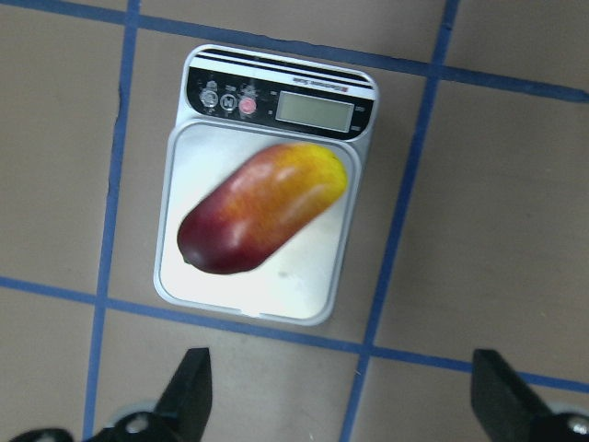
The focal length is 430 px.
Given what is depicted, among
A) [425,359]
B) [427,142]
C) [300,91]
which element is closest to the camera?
[300,91]

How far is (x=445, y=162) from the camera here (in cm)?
34.4

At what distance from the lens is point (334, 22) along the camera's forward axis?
0.327m

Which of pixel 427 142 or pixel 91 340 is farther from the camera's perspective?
pixel 91 340

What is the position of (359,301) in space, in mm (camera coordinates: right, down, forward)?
(54, 68, 367)

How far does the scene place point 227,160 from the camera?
320mm

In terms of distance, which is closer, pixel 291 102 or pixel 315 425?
pixel 291 102

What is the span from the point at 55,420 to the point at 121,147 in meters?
0.264

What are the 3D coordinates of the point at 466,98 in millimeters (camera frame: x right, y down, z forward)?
(133, -97, 335)

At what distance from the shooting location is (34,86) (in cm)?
34.2

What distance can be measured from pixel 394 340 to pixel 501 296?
0.097 metres

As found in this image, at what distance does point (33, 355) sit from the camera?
15.16 inches

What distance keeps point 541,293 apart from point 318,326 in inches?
7.52

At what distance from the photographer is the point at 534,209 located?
349 millimetres

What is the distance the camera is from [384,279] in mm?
363

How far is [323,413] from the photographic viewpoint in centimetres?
38.6

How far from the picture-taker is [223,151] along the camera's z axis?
0.318 metres

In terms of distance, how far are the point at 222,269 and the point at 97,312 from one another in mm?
161

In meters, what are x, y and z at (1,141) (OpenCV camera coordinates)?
(-0.244, -0.067, 0.351)

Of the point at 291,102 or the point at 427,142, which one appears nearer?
the point at 291,102

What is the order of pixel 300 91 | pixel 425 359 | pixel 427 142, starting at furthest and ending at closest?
pixel 425 359 → pixel 427 142 → pixel 300 91

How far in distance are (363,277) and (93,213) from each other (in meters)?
0.235

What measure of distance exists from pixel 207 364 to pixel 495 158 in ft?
0.961
